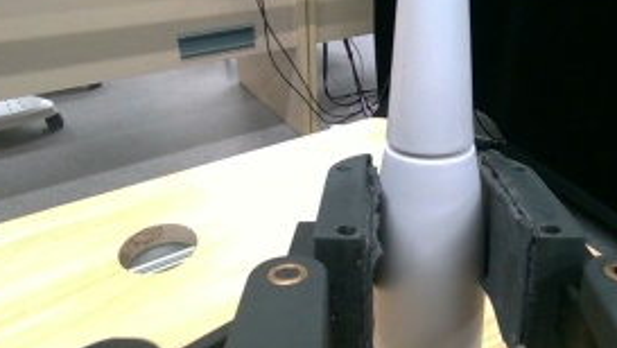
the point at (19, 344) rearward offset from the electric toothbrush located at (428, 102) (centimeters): 19
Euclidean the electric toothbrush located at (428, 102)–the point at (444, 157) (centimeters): 1
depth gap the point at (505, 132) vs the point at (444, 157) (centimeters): 128
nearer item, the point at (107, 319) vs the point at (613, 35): point at (107, 319)
